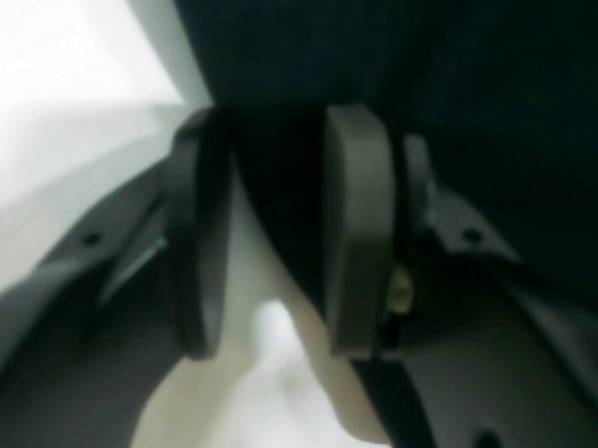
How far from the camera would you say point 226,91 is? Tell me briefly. Point 226,91 appears at a camera distance of 0.106 meters.
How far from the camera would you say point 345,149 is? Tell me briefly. Point 345,149 appears at a camera distance of 0.089 meters.
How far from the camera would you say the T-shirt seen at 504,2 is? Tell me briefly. The T-shirt seen at 504,2 appears at a camera distance of 0.116 meters.
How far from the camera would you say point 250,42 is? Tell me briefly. Point 250,42 appears at a camera distance of 0.105 meters.
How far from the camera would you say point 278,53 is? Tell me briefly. Point 278,53 appears at a camera distance of 0.106 meters.
